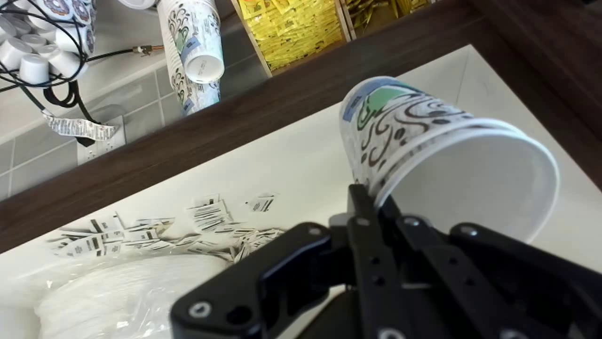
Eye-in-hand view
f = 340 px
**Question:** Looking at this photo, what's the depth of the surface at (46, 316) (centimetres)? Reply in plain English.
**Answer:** Its depth is about 36.4 cm.

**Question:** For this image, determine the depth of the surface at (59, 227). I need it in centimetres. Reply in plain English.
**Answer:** Around 30.2 cm.

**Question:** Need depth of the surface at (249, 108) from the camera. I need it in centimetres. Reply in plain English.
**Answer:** About 30.6 cm from the camera.

